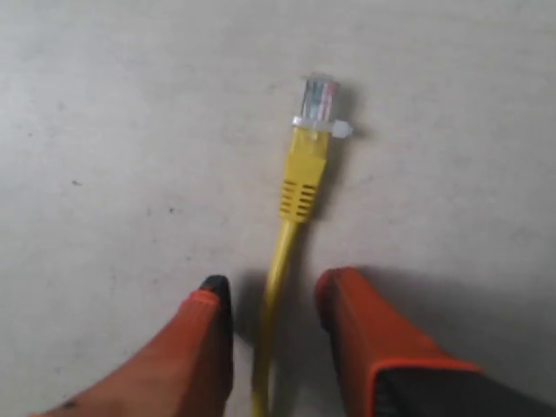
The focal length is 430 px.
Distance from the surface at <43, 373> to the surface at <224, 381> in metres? Straight-line distance, the surface at <224, 381> to the surface at <43, 373>: 0.102 m.
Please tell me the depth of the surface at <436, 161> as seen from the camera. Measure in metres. The distance between the lens and the surface at <436, 161> is 0.120 m.
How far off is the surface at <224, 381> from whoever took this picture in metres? The range from the camera to the surface at <224, 381> is 0.068 m.
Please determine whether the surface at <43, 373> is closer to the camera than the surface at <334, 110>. Nope
